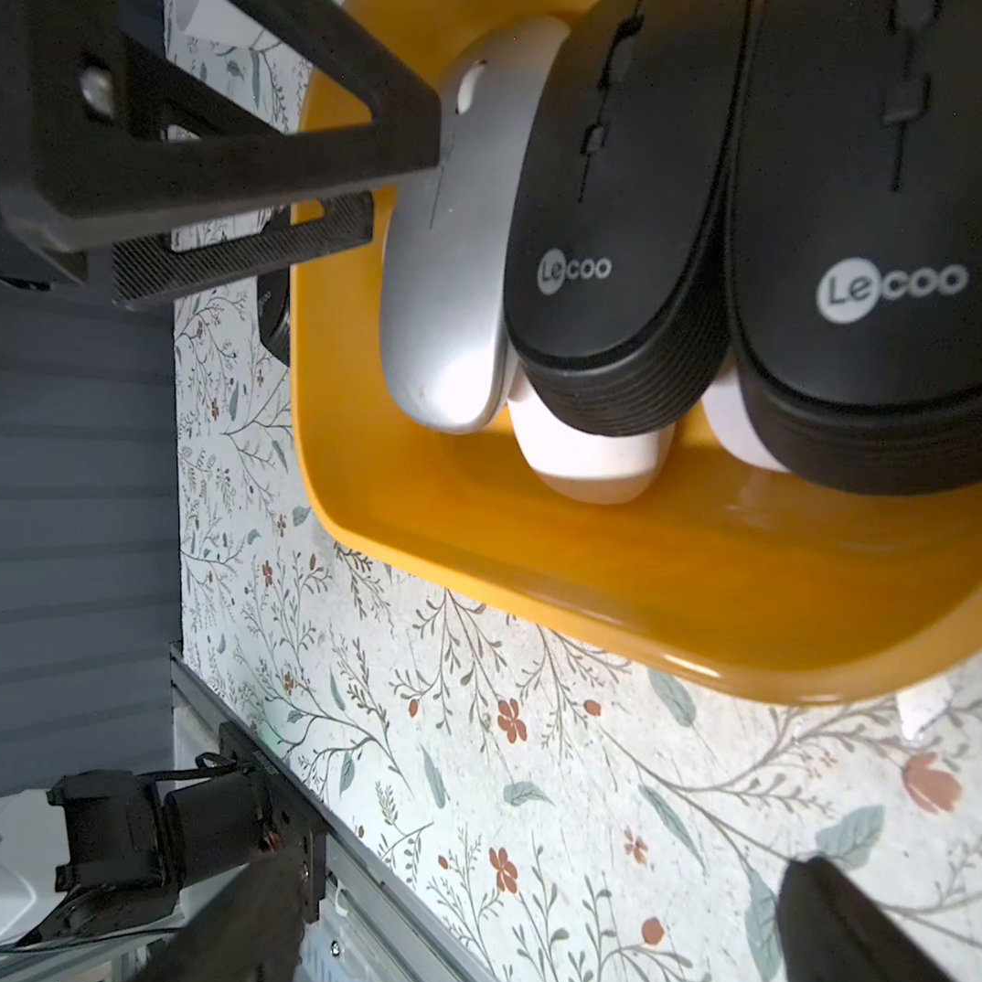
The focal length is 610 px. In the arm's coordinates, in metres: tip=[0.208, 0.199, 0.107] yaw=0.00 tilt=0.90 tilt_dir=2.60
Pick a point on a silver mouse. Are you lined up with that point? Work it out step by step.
Silver mouse: pixel (443, 283)
Going straight down, the gripper lands at: (826, 730)
Gap right in the picture: about -0.082 m
Gap up in the picture: about 0.113 m
Picture right, in the arm's axes = (cos(yaw), sin(yaw)) = (cos(0.00), sin(0.00)) = (1.000, 0.000)
Picture up, in the arm's axes = (-sin(yaw), cos(yaw)) = (0.000, 1.000)
Move = gap right * picture right + gap up * picture up = -0.082 * (1.000, 0.000) + 0.113 * (0.000, 1.000) = (-0.082, 0.113) m
Goal = tip + move = (0.208, 0.199) + (-0.082, 0.113) = (0.126, 0.312) m
Distance to move = sqrt((-0.082)^2 + 0.113^2) = 0.140 m
Lined up (within 0.02 m)? 0.140 >= 0.02, so no
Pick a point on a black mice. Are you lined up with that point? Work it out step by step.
Black mice: pixel (902, 188)
Going straight down, the gripper lands at: (826, 730)
Gap right in the picture: about 0.033 m
Gap up in the picture: about 0.102 m
Picture right, in the arm's axes = (cos(yaw), sin(yaw)) = (cos(0.00), sin(0.00)) = (1.000, 0.000)
Picture up, in the arm's axes = (-sin(yaw), cos(yaw)) = (0.000, 1.000)
Move = gap right * picture right + gap up * picture up = 0.033 * (1.000, 0.000) + 0.102 * (0.000, 1.000) = (0.033, 0.102) m
Goal = tip + move = (0.208, 0.199) + (0.033, 0.102) = (0.241, 0.301) m
Distance to move = sqrt(0.033^2 + 0.102^2) = 0.107 m
Lined up (within 0.02 m)? 0.107 >= 0.02, so no
